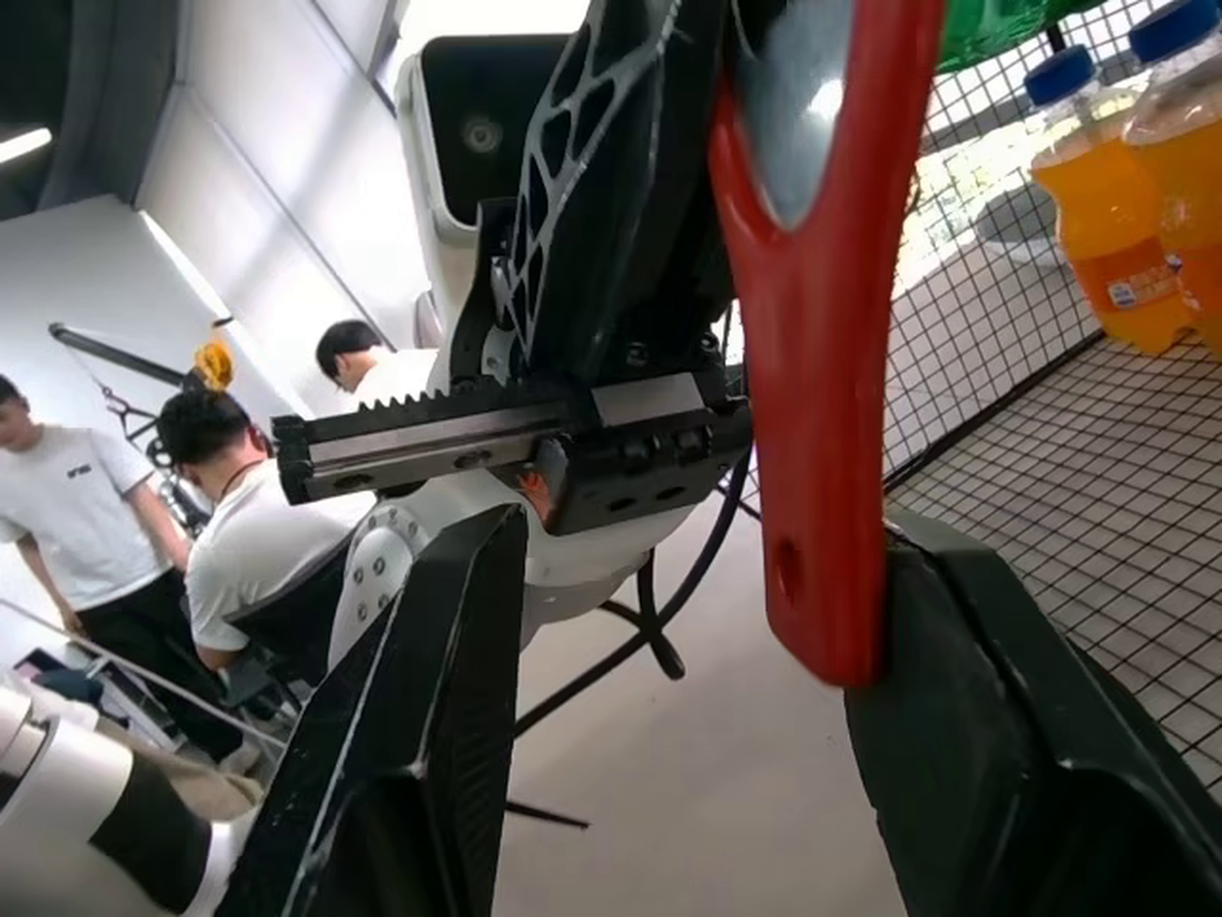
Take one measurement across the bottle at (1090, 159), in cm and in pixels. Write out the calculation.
True size ~ 14.8 cm
Opposite edges: (1064, 50), (1134, 344)
Size in the image = sqrt((1134 - 1064)**2 + (344 - 50)**2) = 302 px
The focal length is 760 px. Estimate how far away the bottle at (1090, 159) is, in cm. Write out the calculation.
Depth = focal length * true size / size in the image = 760 * 14.8 / 302 = 37.2 cm
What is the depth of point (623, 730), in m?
0.38
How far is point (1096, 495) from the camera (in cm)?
32.4
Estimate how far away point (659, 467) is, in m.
0.12
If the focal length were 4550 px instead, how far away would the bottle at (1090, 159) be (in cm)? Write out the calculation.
Depth = focal length * true size / size in the image = 4550 * 14.8 / 302 = 223.0 cm
